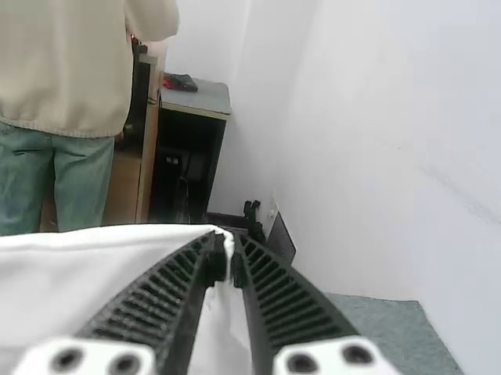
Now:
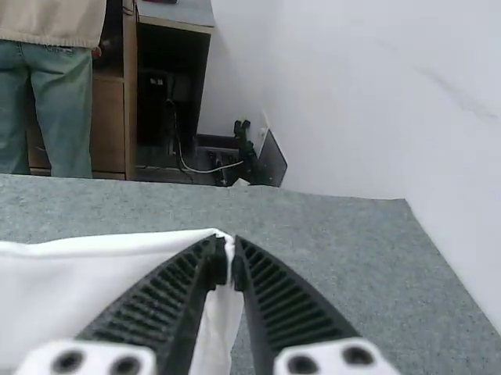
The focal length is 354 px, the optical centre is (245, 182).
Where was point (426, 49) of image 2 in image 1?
[430, 152]
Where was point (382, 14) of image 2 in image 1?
[386, 116]
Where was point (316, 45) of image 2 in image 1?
[325, 137]
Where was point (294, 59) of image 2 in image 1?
[304, 148]
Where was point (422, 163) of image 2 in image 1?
[433, 264]
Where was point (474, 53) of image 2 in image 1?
[478, 160]
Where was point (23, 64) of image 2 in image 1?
[49, 146]
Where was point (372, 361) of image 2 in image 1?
on the gripper
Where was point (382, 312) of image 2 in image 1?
out of view
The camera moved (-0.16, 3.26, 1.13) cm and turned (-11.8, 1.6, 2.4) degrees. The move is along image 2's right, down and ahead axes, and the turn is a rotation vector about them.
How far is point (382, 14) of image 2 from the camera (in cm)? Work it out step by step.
Same point in image 1: (386, 116)
Lens distortion: small
Without the rotation = (386, 116) rotated by (11.8, -1.6, -2.4) degrees = (379, 31)
Disparity in y = 31 - 14 = 17 px
Pixels from centre = 31 - 182 = -151 px
Depth = (focal length * move down - pixels from centre * move ahead) / disparity = (354 * 3.26 - (-151) * 1.13) / 17 = (1154.04 - (-170.63)) / 17 = 1324.67 / 17 = 77.9 cm
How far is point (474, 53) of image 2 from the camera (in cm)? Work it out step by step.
Same point in image 1: (478, 160)
Lens distortion: small
Without the rotation = (478, 160) rotated by (11.8, -1.6, -2.4) degrees = (470, 76)
Disparity in y = 76 - 53 = 23 px
Pixels from centre = 76 - 182 = -106 px
Depth = (focal length * move down - pixels from centre * move ahead) / disparity = (354 * 3.26 - (-106) * 1.13) / 23 = (1154.04 - (-119.78)) / 23 = 1273.82 / 23 = 55.4 cm
